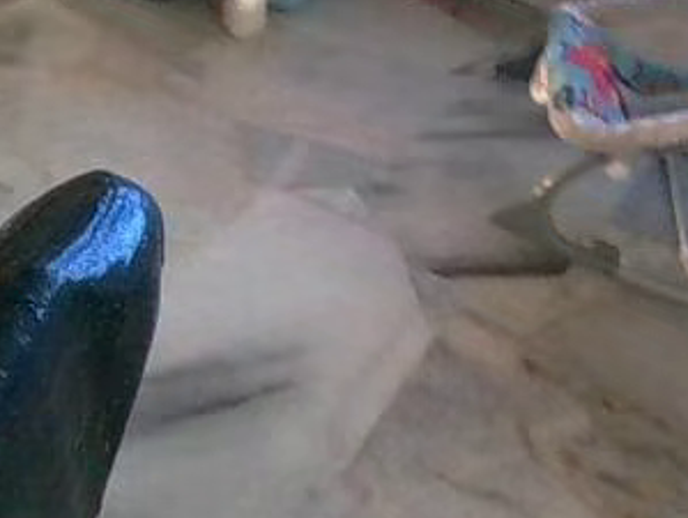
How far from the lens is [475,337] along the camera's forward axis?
1132mm

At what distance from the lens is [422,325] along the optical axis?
1135 millimetres

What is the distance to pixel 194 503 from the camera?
938 mm

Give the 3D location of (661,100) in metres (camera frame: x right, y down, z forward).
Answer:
(0.449, -0.224, 1.288)

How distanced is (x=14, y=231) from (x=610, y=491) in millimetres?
990

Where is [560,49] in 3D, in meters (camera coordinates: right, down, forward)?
(0.302, -0.292, 1.273)

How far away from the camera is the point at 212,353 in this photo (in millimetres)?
1070

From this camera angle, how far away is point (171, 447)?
38.49 inches

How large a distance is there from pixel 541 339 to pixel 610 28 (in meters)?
0.507

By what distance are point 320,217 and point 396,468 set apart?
1.288 feet

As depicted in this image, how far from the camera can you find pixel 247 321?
3.640 feet

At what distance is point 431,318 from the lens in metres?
1.146

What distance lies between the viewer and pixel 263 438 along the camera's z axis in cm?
99.5

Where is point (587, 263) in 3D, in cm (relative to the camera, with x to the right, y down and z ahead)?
(32.9, 0.5, 125.2)

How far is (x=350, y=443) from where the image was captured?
100.4cm
